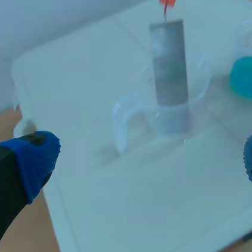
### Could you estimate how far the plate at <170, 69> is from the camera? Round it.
33 cm

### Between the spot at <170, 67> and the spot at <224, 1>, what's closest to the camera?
The spot at <170, 67>

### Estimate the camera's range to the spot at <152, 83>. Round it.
35 cm

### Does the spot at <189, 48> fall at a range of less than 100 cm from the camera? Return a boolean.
True

